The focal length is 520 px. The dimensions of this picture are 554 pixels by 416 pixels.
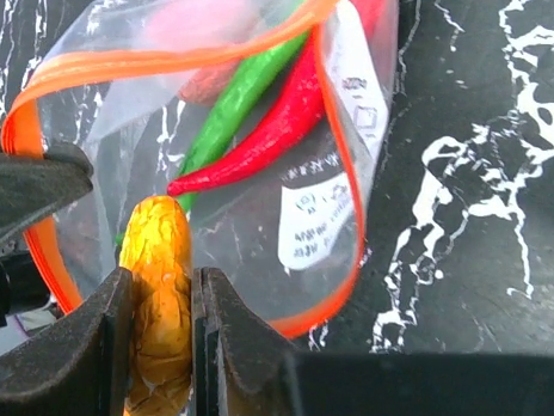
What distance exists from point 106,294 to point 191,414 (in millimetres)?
335

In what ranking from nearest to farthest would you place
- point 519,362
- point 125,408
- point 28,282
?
point 519,362 < point 125,408 < point 28,282

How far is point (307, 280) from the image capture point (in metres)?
0.344

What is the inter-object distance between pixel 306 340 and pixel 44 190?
0.231 metres

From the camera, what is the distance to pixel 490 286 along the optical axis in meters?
0.288

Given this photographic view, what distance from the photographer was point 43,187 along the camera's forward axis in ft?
0.531

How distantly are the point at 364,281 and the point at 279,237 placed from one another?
6.4 cm

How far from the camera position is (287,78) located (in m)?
0.326

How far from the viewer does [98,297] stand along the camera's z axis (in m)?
0.109

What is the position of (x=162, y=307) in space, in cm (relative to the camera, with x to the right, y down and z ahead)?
(-3.0, 2.6, 13.1)

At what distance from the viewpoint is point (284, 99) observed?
1.028 ft

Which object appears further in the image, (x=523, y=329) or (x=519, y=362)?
(x=523, y=329)

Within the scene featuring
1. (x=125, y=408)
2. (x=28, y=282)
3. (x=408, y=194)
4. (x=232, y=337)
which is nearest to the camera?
(x=232, y=337)

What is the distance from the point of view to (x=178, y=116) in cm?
38.1

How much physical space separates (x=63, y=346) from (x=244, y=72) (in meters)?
0.261

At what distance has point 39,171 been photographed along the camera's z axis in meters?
0.157

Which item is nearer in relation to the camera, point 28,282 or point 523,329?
point 523,329

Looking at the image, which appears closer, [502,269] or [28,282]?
[502,269]

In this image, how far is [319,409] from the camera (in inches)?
1.29

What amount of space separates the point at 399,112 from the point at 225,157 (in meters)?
0.107

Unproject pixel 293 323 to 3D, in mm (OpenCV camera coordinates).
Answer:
(9, 76, 346)

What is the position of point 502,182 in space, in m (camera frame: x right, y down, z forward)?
(0.111, -0.013, 0.280)

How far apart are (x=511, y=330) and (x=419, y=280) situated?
5.0 centimetres
